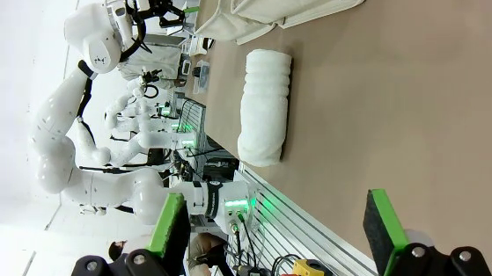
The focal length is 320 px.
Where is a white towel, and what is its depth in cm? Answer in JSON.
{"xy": [264, 105], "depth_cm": 55.2}
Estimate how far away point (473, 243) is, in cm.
23.6
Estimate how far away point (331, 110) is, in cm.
46.6
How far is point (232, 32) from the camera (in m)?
0.781
